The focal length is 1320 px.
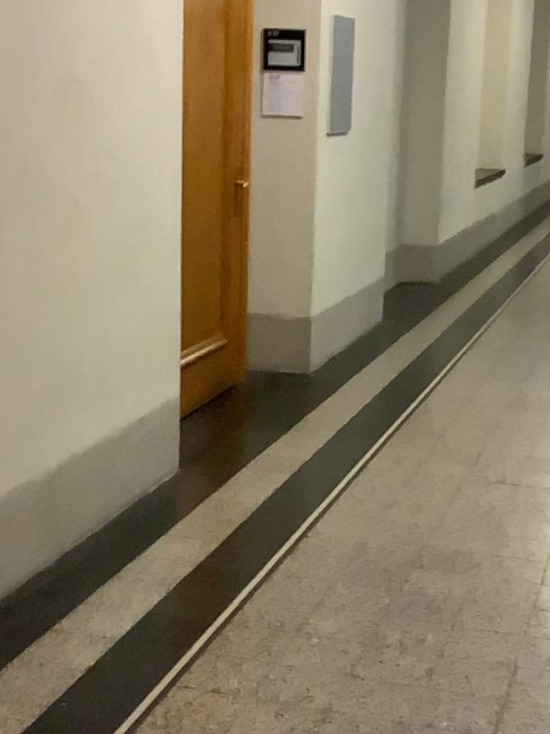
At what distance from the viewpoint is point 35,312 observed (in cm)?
398

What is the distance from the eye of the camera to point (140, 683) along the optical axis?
3374 millimetres

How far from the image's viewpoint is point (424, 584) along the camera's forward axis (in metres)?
4.05

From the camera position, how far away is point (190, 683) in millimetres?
3384

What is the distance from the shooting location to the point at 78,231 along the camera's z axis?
4196 mm

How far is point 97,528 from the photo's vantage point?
14.7ft
